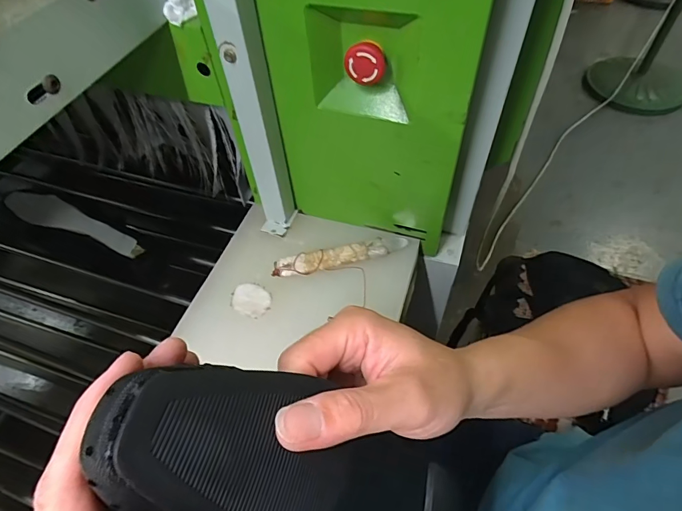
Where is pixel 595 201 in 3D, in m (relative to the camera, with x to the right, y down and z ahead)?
(0.911, -0.193, 1.497)

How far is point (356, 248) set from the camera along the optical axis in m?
0.512

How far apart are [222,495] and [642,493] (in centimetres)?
22.9

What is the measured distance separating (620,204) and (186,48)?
1579 millimetres

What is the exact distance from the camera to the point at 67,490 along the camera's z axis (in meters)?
0.150

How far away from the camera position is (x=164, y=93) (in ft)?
1.653

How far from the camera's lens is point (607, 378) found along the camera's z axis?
32.9cm

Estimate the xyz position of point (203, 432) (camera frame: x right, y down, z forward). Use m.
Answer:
(-0.055, 0.071, 0.167)

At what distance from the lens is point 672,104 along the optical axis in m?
1.831

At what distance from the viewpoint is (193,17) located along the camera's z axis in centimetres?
39.6

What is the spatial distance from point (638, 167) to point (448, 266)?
146.1 centimetres

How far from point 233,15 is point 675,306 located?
40.5cm

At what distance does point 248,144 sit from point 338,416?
1.140ft

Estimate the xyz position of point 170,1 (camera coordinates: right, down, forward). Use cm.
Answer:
(-15.9, -23.7, 39.0)

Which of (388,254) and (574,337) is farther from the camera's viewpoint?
(388,254)

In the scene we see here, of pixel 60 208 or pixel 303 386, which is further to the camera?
pixel 60 208

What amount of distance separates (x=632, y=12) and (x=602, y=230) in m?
1.403

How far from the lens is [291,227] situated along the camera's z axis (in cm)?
55.6

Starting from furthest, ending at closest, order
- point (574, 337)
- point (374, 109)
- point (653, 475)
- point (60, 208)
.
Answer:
point (60, 208)
point (374, 109)
point (574, 337)
point (653, 475)

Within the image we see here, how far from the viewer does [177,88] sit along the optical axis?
48.8 centimetres

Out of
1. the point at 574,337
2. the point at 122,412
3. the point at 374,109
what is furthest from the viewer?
the point at 374,109

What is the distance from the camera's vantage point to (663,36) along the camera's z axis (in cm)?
169.9

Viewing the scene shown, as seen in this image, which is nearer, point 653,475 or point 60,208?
point 653,475
